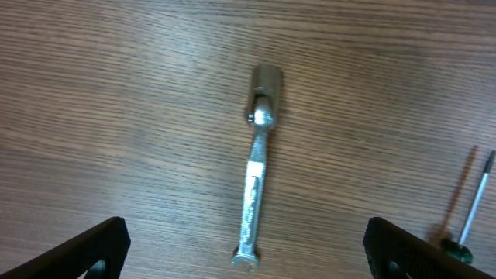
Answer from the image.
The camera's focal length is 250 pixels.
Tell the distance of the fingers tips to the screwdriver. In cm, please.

15.3

